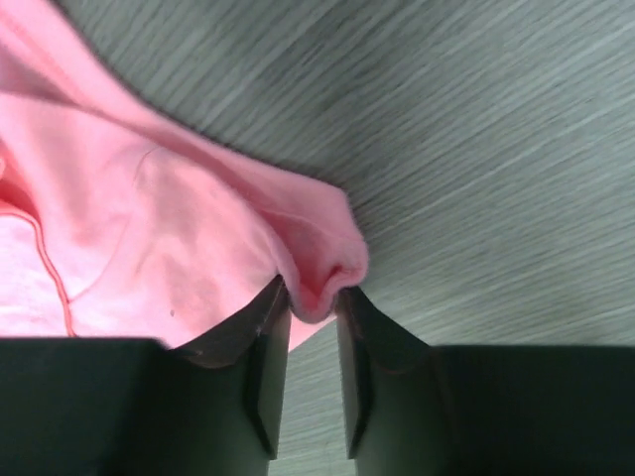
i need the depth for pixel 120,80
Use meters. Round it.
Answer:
From the lens, pixel 120,80 is about 0.13 meters away.
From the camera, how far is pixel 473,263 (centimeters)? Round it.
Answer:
The camera sees pixel 473,263 at a depth of 13 centimeters.
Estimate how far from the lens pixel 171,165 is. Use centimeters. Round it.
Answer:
From the viewpoint of this photo, pixel 171,165 is 13 centimeters away.
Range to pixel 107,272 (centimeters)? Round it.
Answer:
Relative to the camera, pixel 107,272 sits at a depth of 16 centimeters.
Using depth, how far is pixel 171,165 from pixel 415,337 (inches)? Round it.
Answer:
The distance of pixel 171,165 from pixel 415,337 is about 4 inches.
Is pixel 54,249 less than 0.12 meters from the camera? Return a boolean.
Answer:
false
